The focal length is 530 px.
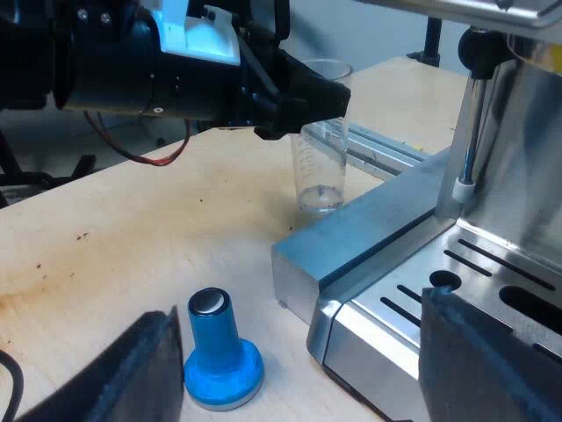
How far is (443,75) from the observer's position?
0.74 metres

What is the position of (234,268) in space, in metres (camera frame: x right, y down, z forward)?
(-0.045, 0.039, 0.437)

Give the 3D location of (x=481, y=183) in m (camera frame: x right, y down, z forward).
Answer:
(0.125, -0.024, 0.351)

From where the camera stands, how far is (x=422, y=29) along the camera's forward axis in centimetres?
129.6

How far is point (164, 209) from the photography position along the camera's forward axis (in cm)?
51.2

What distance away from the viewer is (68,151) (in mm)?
2152

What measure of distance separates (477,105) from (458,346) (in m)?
0.26

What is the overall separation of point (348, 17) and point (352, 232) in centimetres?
122.5

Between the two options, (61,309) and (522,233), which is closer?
(522,233)

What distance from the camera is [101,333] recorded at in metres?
0.39

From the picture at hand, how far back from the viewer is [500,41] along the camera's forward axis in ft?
0.95

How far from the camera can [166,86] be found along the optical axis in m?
0.32

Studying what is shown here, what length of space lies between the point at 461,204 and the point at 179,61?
0.677 ft

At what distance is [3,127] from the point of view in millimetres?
2365

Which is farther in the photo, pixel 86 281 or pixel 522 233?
pixel 86 281

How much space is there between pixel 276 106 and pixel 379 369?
0.524ft

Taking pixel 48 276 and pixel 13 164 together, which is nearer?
pixel 48 276
